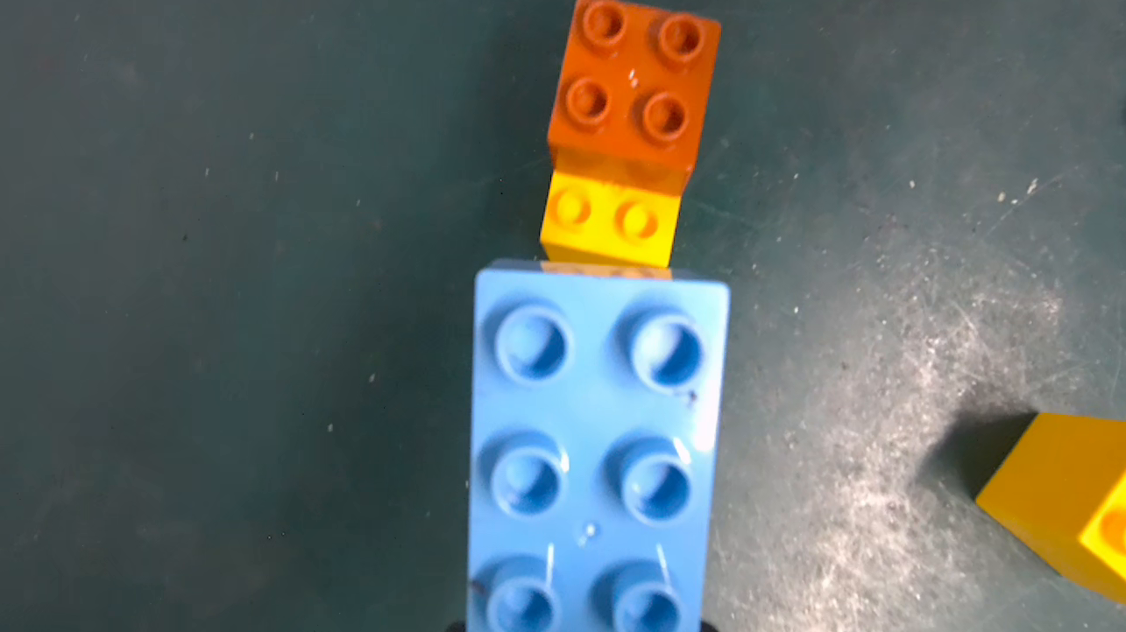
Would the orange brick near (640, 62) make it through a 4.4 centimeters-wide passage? Yes
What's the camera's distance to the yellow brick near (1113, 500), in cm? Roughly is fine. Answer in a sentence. The distance between the lens and the yellow brick near (1113, 500) is 13 centimeters.
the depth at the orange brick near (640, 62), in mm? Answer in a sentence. The distance between the lens and the orange brick near (640, 62) is 119 millimeters.
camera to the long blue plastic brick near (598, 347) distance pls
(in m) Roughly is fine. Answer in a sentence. The long blue plastic brick near (598, 347) has a depth from the camera of 0.08 meters.
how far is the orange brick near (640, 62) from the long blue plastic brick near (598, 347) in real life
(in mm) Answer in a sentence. The straight-line distance between the long blue plastic brick near (598, 347) and the orange brick near (640, 62) is 69 millimeters.
